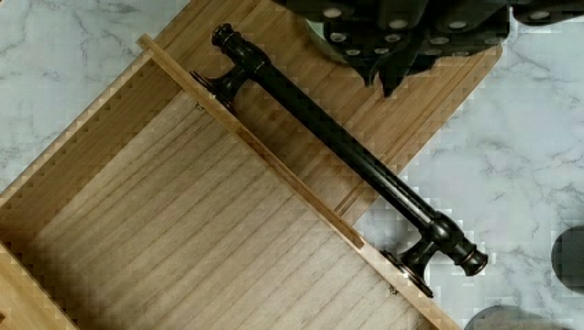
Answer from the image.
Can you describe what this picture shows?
An open wooden drawer with a dark bar handle is seen from above, with a black gripper at the top edge and a grey-and-white marbled surface around it.
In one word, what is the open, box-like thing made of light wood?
Drawer
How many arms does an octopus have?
An octopus has eight arms.
Let me know the depth of the spot at pixel x=415, y=143. (in inches)
Looks like 17.3 inches.
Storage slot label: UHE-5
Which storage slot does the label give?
The label gives storage slot UHE-5.
Tell me the distance from the viewpoint to the dark bar handle at x=345, y=147. (in inches)
Maybe 14.7 inches.
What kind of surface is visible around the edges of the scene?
A pale, marble-patterned surface
